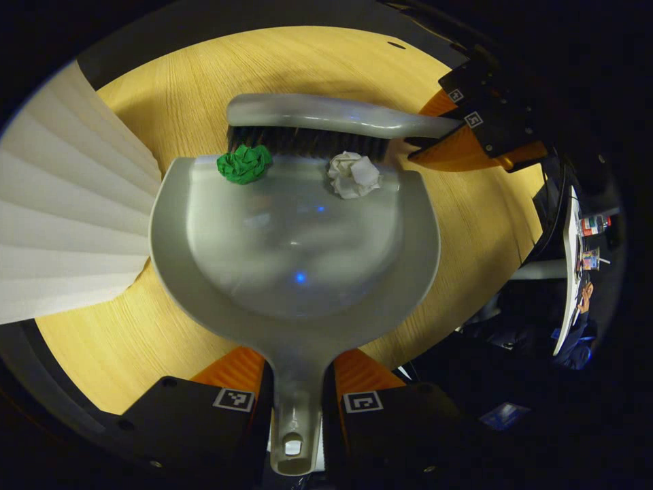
Question: Depth of the grey dustpan at pixel (297, 271) from the viewer? I need it in centimetres. Just the number.
Answer: 14.2

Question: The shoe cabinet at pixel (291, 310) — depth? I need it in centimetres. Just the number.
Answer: not found

Question: whats closer to the camera point (352, 222) or point (394, 379)
Answer: point (394, 379)

Question: Where in the image do you see the wooden desktop, and how far from the camera (in centimetres)?
Answer: (187, 103), 15.2 centimetres

Question: Can you measure point (350, 303) to point (319, 308)? I need it in centimetres. Just the number.
Answer: 2.1

